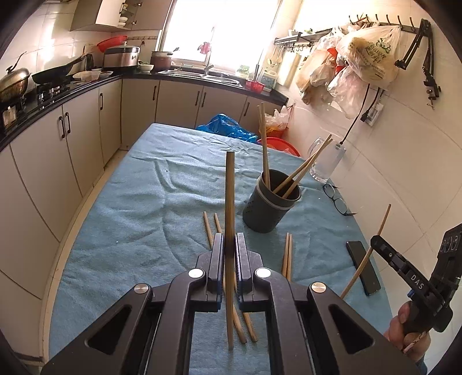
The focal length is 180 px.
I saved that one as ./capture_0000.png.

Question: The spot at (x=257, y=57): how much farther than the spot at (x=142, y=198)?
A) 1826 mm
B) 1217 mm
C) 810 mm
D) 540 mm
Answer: B)

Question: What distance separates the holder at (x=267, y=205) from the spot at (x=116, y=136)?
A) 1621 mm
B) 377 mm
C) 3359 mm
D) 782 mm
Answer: A)

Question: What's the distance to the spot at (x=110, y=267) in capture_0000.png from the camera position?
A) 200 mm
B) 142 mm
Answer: A)

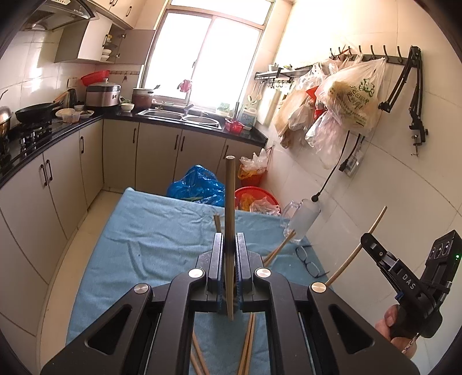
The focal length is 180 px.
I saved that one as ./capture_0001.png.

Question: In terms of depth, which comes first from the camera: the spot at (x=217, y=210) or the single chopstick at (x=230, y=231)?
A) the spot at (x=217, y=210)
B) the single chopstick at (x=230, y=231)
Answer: B)

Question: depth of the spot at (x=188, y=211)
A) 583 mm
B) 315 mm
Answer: A)

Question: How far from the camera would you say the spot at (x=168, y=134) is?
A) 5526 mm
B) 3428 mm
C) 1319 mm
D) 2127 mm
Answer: C)

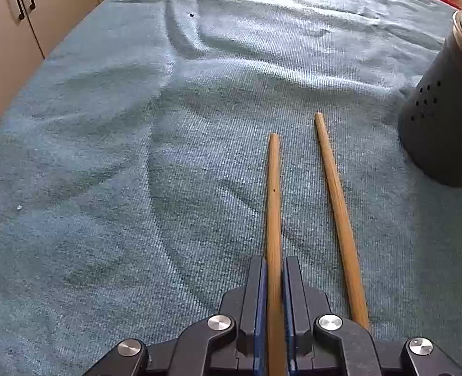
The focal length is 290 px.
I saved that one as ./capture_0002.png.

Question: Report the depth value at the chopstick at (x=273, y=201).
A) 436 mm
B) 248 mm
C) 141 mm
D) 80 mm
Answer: C)

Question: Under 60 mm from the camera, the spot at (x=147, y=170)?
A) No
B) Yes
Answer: A)

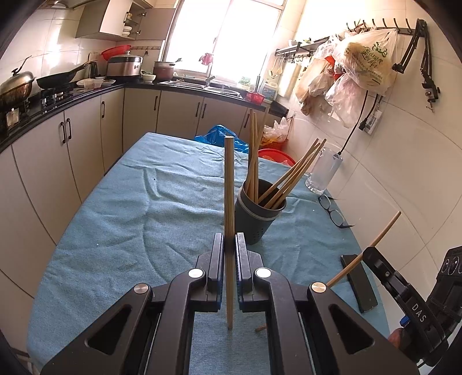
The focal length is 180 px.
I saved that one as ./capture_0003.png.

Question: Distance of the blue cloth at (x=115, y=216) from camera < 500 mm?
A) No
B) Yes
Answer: B)

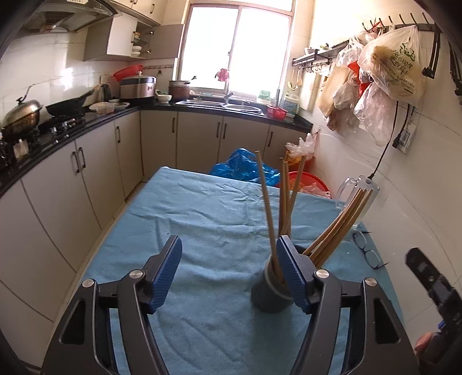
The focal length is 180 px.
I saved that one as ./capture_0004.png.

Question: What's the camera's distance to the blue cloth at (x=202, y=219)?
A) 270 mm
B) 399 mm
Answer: B)

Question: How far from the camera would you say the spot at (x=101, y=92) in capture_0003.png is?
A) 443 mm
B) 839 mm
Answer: B)

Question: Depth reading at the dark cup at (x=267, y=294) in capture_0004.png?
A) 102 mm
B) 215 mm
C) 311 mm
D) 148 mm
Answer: B)

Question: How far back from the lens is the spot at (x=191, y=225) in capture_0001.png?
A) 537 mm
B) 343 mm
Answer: A)

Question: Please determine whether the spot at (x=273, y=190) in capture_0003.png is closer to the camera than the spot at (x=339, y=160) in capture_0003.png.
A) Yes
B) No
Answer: A)

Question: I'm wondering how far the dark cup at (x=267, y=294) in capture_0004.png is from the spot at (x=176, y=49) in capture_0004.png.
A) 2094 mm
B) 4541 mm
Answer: A)

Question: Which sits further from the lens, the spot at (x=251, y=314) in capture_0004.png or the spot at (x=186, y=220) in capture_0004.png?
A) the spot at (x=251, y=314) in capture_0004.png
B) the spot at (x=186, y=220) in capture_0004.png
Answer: B)

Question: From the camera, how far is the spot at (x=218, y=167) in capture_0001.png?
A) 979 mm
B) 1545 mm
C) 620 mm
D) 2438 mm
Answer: B)

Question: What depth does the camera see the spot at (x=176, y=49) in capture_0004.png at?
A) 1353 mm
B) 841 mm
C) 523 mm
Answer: A)

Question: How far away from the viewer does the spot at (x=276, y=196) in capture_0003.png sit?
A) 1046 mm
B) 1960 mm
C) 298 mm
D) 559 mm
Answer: C)

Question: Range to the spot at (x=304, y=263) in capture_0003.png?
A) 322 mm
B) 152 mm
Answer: A)

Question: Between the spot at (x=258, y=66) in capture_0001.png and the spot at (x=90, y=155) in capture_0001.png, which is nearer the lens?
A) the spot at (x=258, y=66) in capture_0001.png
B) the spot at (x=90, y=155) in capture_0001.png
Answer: B)

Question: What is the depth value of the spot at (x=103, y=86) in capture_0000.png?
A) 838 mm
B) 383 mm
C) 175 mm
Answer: A)

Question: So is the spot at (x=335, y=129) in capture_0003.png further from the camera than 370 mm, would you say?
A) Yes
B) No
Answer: A)

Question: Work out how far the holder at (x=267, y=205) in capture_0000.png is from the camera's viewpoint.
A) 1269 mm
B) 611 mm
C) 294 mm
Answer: C)

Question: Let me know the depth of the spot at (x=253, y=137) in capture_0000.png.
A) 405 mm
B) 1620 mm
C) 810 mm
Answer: C)

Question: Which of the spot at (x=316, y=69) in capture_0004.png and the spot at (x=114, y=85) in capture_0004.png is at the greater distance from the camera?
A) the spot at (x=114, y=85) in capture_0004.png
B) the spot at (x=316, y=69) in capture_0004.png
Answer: A)

